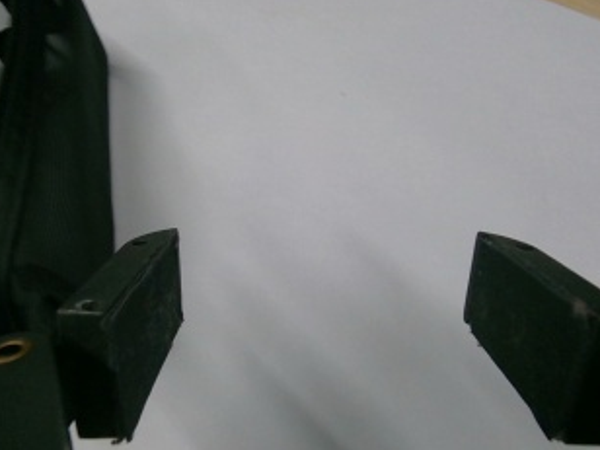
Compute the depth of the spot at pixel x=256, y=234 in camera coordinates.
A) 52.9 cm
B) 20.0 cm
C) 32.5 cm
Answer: B
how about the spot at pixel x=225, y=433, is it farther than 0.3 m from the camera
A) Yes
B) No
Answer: B
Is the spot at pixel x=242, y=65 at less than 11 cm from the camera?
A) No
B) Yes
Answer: A
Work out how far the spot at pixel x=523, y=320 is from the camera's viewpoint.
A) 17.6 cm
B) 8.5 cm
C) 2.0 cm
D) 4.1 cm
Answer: B
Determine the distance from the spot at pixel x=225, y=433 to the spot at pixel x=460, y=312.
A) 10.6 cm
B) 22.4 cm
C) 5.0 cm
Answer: A
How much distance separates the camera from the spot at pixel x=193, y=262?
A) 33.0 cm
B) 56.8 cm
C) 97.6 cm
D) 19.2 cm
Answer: D
